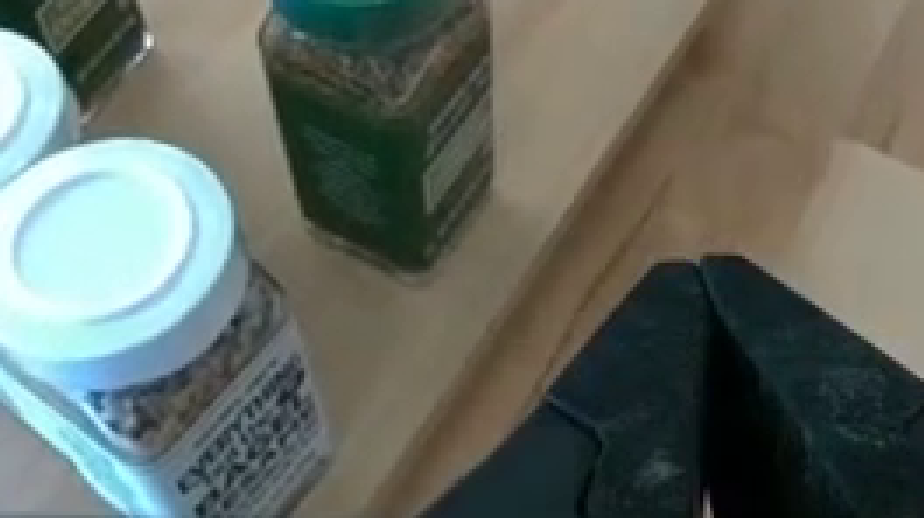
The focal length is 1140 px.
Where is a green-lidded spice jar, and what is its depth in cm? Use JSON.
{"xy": [376, 29], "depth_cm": 24.3}
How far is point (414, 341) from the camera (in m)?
0.302
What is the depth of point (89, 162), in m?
0.202
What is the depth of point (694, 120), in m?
0.411
